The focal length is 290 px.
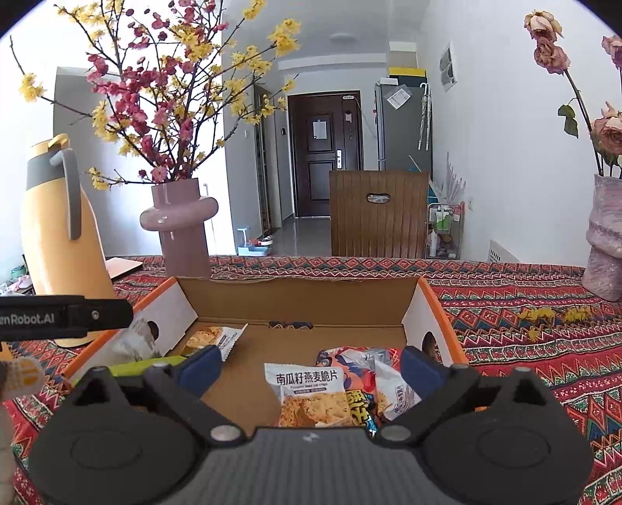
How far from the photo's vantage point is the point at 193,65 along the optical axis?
0.354 metres

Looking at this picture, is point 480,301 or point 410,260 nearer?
point 480,301

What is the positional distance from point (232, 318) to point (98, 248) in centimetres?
23.9

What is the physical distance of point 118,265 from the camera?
63.7 centimetres

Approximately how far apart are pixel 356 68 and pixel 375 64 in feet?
1.003

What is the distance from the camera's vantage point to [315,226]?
414.7 centimetres

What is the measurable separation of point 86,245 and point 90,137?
3345 mm

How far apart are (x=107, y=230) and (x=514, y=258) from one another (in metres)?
4.079

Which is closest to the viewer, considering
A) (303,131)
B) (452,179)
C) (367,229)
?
(367,229)

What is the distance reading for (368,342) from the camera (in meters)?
0.328

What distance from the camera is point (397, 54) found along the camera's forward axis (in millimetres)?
2646

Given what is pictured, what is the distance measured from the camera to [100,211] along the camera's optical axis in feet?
9.508

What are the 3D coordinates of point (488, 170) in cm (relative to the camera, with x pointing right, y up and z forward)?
(94.8, 58.7, 125.3)

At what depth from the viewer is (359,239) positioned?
1.119 m

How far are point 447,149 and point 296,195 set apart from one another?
296.3 cm

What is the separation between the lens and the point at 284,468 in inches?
1.78

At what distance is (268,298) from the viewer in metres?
0.360

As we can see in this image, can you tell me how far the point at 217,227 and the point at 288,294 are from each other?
263.3cm

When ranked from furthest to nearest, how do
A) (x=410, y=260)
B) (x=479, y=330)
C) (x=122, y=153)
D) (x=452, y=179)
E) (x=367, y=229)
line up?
1. (x=452, y=179)
2. (x=367, y=229)
3. (x=410, y=260)
4. (x=122, y=153)
5. (x=479, y=330)

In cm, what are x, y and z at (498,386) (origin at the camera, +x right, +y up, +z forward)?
(5.7, -3.2, 7.0)

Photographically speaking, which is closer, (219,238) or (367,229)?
(367,229)

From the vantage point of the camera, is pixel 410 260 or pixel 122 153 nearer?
pixel 122 153

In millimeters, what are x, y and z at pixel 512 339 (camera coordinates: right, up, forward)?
(253, -74, 293)
